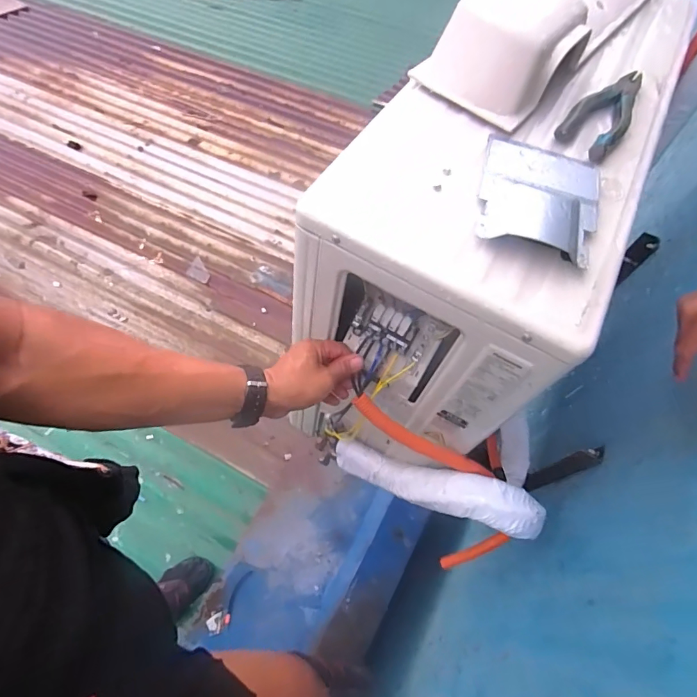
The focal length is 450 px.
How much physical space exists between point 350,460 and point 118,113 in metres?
2.510

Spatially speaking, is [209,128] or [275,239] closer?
[275,239]

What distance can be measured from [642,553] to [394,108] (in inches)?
23.07

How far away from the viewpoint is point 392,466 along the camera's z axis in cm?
71.8

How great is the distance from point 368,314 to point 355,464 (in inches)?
12.44

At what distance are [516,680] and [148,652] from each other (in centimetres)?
51.2

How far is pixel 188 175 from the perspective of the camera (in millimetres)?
2202

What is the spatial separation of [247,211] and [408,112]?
172.9cm

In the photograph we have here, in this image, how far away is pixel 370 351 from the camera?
55.2 centimetres

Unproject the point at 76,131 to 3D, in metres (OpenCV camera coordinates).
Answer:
(-1.414, -1.131, 2.316)

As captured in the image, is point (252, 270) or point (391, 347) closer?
point (391, 347)

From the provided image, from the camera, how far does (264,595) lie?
1.229 metres

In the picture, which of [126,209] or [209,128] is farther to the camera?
[209,128]

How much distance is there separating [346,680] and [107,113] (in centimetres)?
276.0

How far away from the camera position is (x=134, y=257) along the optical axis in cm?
188.4

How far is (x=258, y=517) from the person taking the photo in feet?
4.482

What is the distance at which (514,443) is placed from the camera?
97.6 centimetres

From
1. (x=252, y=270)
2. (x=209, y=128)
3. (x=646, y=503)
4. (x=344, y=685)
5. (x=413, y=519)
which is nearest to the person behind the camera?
(x=646, y=503)

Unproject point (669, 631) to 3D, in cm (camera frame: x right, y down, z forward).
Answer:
(31.2, 27.5, 43.3)

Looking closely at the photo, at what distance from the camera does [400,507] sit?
1256mm

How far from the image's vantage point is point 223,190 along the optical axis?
84.61 inches

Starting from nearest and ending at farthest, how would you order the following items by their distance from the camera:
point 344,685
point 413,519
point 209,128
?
point 344,685
point 413,519
point 209,128

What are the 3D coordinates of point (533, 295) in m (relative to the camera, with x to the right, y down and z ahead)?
(0.162, -0.046, 0.389)
